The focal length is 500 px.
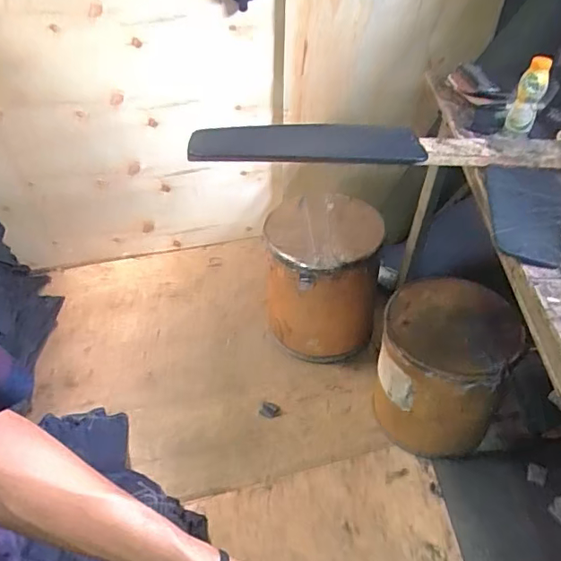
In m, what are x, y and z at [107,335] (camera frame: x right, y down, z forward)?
(-0.637, 0.204, 1.859)

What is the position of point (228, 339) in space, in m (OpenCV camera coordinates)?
(-0.203, 0.231, 1.979)

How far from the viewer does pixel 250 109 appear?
184.5 cm

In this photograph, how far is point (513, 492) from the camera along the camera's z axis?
1.38 m

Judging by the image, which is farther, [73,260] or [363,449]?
[73,260]

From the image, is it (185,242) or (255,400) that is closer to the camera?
(255,400)

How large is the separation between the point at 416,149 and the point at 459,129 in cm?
20.6

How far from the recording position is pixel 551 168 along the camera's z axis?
1077 mm

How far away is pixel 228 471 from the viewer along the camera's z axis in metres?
1.55

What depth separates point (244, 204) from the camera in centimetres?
215.3

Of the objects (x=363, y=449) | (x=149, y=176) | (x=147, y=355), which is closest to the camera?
(x=363, y=449)

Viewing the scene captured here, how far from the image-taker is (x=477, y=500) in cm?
139.3

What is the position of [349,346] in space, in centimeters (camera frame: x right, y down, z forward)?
(25.1, 23.8, 181.6)

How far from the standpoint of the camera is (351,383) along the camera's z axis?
181.3 cm

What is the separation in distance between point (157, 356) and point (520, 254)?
1273 millimetres

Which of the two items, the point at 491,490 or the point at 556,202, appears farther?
the point at 491,490

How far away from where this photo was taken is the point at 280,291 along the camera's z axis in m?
1.91

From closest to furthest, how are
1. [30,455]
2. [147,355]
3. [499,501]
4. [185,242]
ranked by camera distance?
[30,455] → [499,501] → [147,355] → [185,242]

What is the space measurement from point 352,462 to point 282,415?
0.28 m

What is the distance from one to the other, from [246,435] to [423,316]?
0.69 m

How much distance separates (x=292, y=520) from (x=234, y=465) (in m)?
0.26

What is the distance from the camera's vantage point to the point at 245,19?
151.6 centimetres

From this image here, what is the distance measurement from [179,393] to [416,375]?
83.2cm
